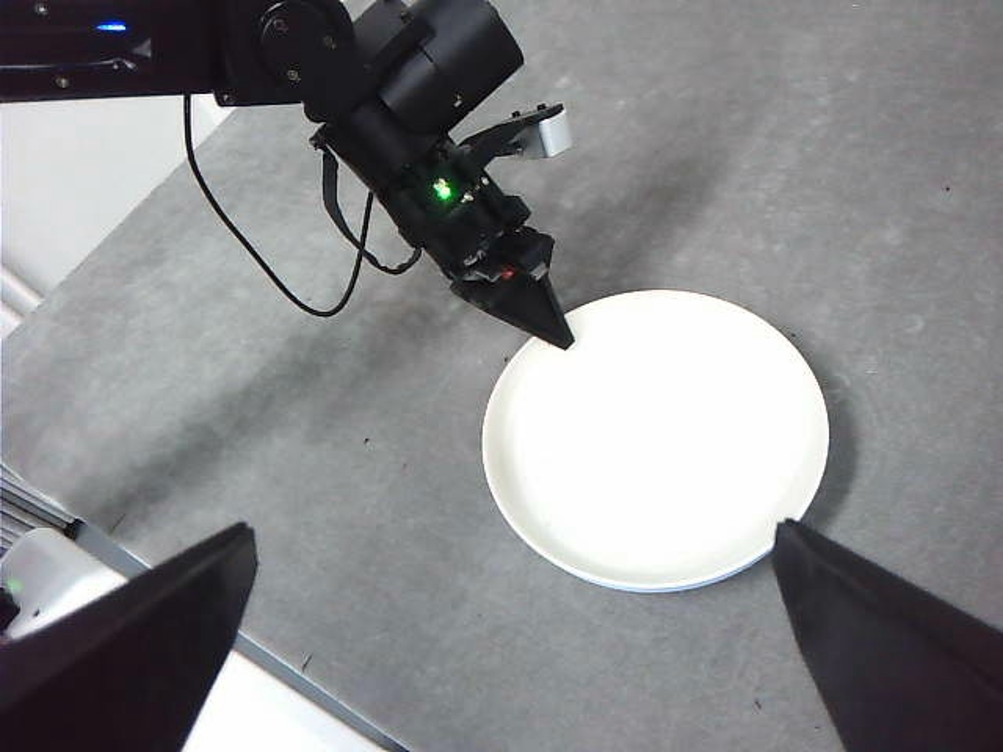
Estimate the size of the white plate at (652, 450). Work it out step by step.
Actual span ≈ 20.9 cm
Edge pixels: (483, 441), (826, 441)
Span in the image = 826 - 483 = 343 px
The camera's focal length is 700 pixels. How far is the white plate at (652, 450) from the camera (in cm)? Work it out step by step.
Depth = focal length · actual span / span in the image = 700 · 20.9 / 343 = 42.7 cm
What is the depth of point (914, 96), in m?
0.567
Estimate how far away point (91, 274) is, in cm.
76.1
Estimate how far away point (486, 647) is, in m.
0.418
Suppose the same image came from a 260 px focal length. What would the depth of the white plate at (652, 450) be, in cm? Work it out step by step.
Depth = focal length · actual span / span in the image = 260 · 20.9 / 343 = 15.8 cm
